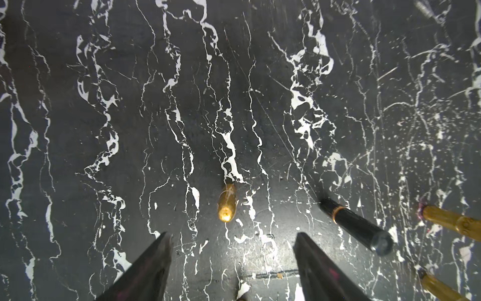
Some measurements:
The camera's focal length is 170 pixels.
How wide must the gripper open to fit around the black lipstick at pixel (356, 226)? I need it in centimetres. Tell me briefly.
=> 1.9 centimetres or so.
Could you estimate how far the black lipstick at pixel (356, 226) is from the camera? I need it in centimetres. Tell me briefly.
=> Roughly 15.4 centimetres.
